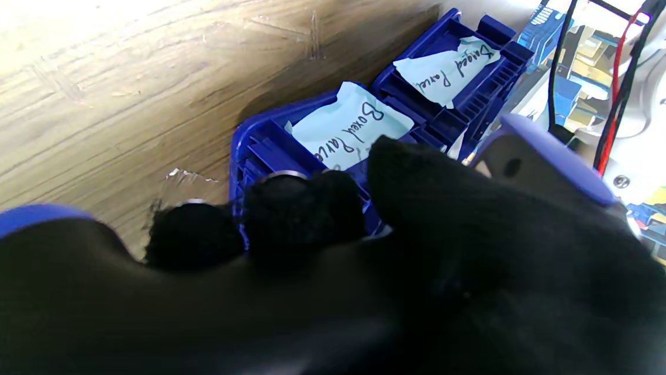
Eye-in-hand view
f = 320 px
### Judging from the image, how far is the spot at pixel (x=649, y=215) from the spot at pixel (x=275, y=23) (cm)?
81.1 cm

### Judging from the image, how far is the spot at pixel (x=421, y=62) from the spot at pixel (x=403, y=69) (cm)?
3.1 cm

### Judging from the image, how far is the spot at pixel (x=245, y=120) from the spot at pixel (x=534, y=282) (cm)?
26.7 cm

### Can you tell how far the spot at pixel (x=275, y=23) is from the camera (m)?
0.260 m

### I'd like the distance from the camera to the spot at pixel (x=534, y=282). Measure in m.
0.066 m

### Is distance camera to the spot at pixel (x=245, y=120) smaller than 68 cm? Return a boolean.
true

